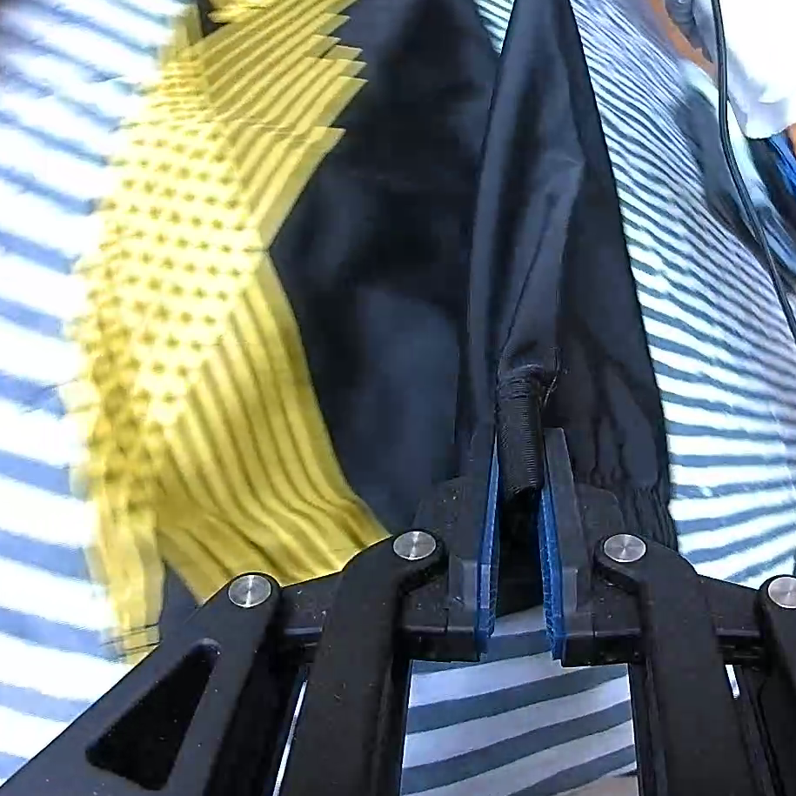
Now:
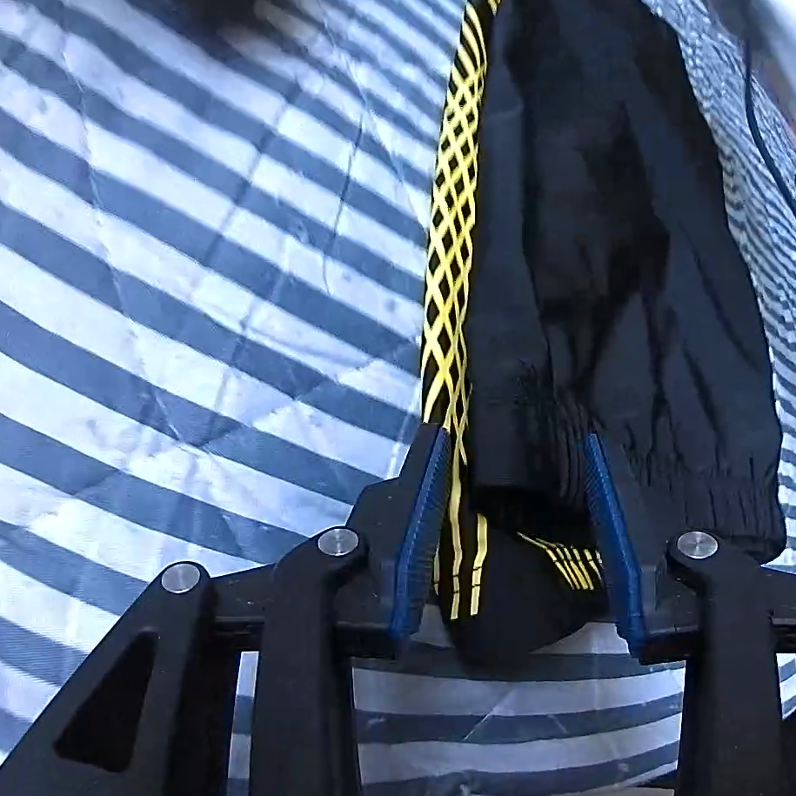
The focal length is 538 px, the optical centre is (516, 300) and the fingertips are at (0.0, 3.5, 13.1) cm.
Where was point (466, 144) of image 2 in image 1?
[148, 156]
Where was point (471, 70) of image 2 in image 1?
[175, 70]
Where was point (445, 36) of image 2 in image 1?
[147, 40]
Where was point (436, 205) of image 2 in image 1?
[100, 237]
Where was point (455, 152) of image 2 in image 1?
[133, 169]
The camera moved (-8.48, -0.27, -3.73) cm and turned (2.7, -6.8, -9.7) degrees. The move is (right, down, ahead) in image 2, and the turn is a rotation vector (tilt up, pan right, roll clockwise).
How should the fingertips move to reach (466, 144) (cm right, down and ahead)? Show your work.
In image 1: (148, 156)
Lens distortion: too large to triangulate
Depth ~ 20.1 cm
Right of the camera ~ -1.9 cm
Down from the camera ~ -6.0 cm
From the fingertips = (right, down, depth) - fingertips = (-1.9, -6.0, 20.1) - (0.0, 3.5, 13.1) = (-1.9, -9.5, 7.0) cm
Between the fingers? no
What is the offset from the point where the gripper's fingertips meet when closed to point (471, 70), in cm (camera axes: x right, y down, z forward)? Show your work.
In image 1: (175, 70)
Lens distortion: too large to triangulate
Depth ~ 22.3 cm
Right of the camera ~ -2.0 cm
Down from the camera ~ -10.2 cm
From the fingertips = (right, down, depth) - fingertips = (-2.0, -10.2, 22.3) - (0.0, 3.5, 13.1) = (-2.0, -13.7, 9.2) cm
Between the fingers? no
